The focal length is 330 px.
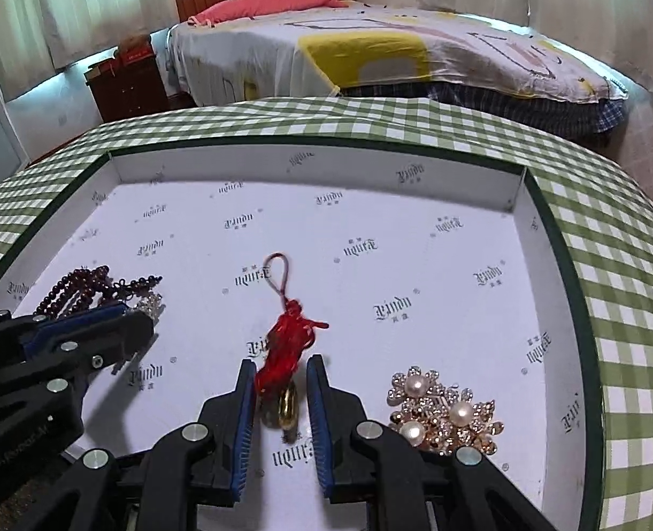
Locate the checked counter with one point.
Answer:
(637,350)

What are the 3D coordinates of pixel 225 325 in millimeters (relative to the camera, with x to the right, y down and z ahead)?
(-46, 28, 145)

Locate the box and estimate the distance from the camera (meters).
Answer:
(551, 264), 0.136 meters

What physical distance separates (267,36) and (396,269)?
0.485m

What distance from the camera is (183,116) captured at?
0.357m

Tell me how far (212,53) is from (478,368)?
0.969 m

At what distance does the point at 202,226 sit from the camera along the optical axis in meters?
0.197

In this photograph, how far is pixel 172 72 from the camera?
1.788 metres

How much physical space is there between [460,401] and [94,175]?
0.299m

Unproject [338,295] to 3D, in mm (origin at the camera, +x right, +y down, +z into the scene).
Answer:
(6, 14, 156)

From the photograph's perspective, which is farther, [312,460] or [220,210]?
[220,210]

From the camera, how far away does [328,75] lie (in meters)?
0.400

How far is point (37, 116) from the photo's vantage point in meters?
1.472

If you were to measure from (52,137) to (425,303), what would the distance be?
2.699 metres

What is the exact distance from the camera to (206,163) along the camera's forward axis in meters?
0.226

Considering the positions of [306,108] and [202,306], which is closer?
[202,306]

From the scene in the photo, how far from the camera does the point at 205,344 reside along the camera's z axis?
139mm

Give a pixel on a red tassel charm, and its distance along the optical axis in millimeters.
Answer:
(286, 350), 111 millimeters

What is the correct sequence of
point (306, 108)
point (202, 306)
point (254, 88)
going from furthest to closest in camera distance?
point (254, 88), point (306, 108), point (202, 306)

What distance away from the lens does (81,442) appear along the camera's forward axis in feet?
0.330
